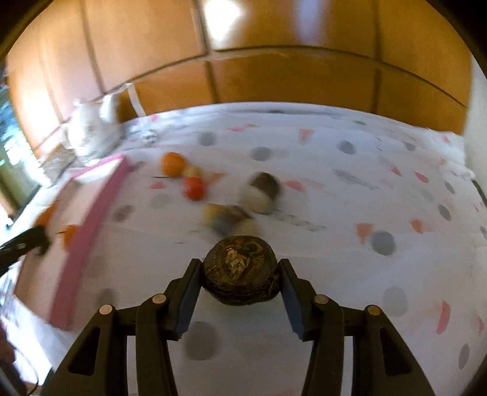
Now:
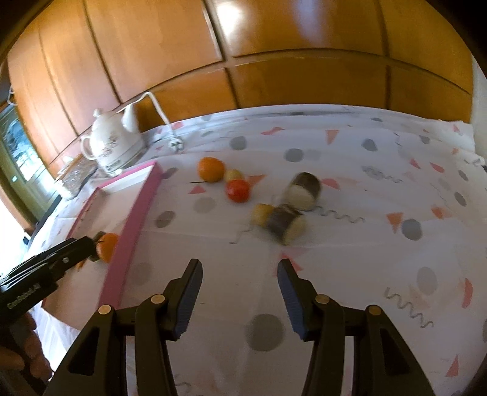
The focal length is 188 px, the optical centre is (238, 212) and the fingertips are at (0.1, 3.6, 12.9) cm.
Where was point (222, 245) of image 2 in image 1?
[170, 245]
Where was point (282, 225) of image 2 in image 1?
[228, 229]
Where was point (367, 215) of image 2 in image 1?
[331, 223]
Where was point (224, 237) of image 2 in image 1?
[173, 236]
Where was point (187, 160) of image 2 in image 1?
[154, 154]
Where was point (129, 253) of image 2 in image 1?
[86, 245]
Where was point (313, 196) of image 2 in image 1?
[269, 198]
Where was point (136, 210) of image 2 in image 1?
[99, 203]
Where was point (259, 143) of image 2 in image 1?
[227, 140]
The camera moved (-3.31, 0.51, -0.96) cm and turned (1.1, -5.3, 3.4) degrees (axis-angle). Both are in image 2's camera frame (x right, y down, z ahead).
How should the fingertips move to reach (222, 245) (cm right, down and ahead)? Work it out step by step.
In image 1: (170, 245)
Lens distortion: too large to triangulate
Estimated depth ≈ 19.2 cm
Right of the camera = (x - centre x) * depth / focal length = (222 - 238) * 19.2 / 188 = -1.6 cm
Down from the camera = (y - centre y) * depth / focal length = (245 - 212) * 19.2 / 188 = 3.4 cm
From the fingertips = (right, down, depth) - fingertips = (-1.6, 3.4, 19.2) - (0.1, 3.6, 12.9) = (-1.7, -0.2, 6.3) cm
If I closed now, would that point be between the fingertips? no
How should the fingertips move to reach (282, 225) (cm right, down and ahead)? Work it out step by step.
In image 1: (228, 229)
Lens distortion: small
With the camera's turn undone = (228, 229) rotated by (-1.1, 5.3, -3.4) degrees = (247, 233)
Shift in x = 247 - 282 = -35 px
Pixels from centre = 247 - 238 = 9 px
Depth = (focal length * move right - pixels from centre * move ahead) / shift = (188 * (-3.31) - 9 * (-0.96)) / (-35) = (-622.28 - (-8.64)) / (-35) = -613.64 / (-35) = 17.5 cm
Right of the camera = (x - centre x) * depth / focal length = (282 - 238) * 17.5 / 188 = 4.1 cm
Down from the camera = (y - centre y) * depth / focal length = (225 - 212) * 17.5 / 188 = 1.2 cm
From the fingertips = (right, down, depth) - fingertips = (4.1, 1.2, 17.5) - (0.1, 3.6, 12.9) = (4.0, -2.4, 4.6) cm
If I closed now, would that point be between the fingertips? no
